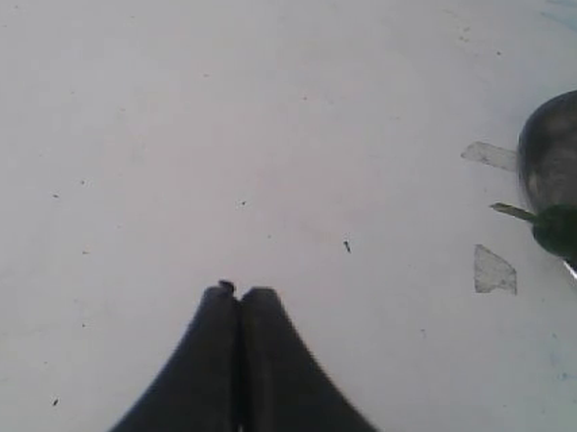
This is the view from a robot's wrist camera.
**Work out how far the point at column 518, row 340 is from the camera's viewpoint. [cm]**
It's about 33.2 centimeters away.

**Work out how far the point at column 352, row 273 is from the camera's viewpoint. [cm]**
Approximately 33.7 centimeters.

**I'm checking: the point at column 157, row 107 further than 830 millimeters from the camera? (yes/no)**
no

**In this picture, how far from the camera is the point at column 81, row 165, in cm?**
Depth: 34.6 centimeters.

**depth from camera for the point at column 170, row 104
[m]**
0.399 meters from the camera.

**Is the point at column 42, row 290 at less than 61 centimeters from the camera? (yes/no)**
yes

